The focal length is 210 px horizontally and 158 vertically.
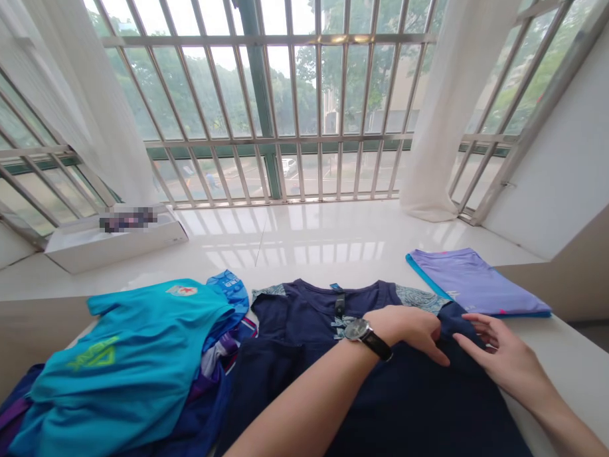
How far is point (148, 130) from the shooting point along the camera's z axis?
88.2 centimetres

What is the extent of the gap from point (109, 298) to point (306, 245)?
43.69 inches

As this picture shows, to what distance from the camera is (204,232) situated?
139.9 centimetres

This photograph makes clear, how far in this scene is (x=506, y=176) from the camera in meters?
0.702

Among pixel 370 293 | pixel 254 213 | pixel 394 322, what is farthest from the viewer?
pixel 254 213

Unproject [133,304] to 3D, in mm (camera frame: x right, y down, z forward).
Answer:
(-309, 180, 388)

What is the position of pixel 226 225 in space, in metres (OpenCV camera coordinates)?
(-0.497, -0.023, 1.338)

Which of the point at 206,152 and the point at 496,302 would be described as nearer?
the point at 496,302

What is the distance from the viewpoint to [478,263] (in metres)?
0.490

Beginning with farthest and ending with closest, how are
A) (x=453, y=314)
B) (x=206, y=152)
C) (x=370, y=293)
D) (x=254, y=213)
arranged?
(x=254, y=213)
(x=206, y=152)
(x=370, y=293)
(x=453, y=314)

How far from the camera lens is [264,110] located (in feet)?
2.866

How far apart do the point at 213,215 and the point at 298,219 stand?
51.3 cm

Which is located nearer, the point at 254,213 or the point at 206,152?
the point at 206,152

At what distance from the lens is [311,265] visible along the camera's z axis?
1.600 metres

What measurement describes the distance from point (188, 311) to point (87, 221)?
3.353ft

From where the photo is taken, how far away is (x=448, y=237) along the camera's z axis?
1023mm

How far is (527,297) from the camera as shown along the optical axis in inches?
15.13

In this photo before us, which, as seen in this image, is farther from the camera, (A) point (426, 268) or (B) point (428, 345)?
(A) point (426, 268)

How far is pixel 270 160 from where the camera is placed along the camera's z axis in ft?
3.408

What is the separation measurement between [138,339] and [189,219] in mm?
1105

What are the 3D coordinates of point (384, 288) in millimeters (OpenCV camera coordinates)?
(179, 178, 461)

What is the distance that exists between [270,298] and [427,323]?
0.954 ft

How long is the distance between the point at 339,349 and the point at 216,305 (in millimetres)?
253
